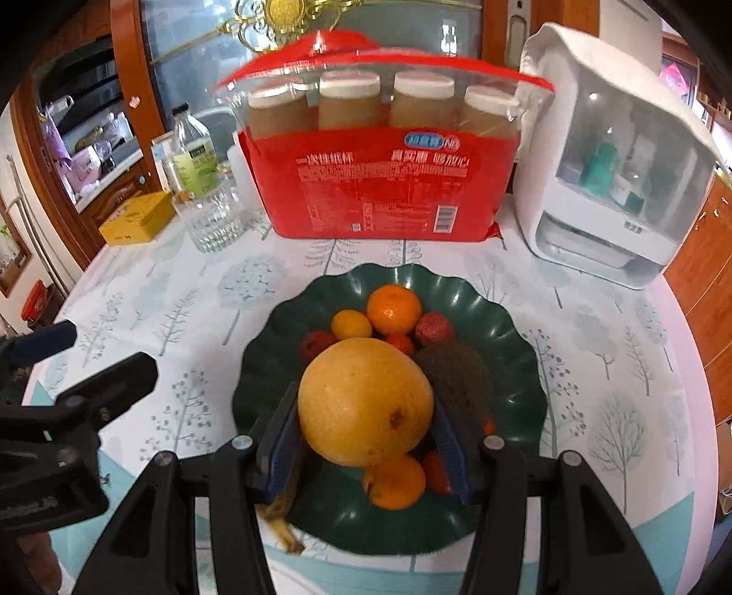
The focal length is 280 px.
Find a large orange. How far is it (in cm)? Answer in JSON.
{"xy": [392, 308], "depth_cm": 22.2}
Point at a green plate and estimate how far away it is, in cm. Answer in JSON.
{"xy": [331, 509], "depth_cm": 15.5}
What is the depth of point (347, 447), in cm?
8.6
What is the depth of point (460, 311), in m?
0.24
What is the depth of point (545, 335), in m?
0.24
